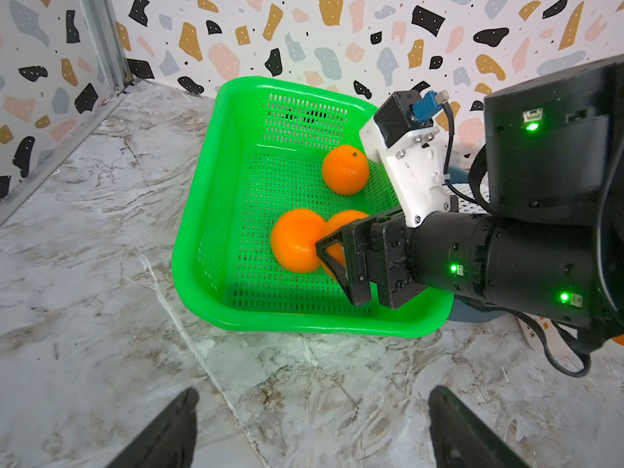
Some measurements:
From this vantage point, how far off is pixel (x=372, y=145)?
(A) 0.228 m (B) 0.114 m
A
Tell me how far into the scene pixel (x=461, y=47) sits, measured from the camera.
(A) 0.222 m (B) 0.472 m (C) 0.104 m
B
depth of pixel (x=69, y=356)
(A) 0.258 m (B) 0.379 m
A
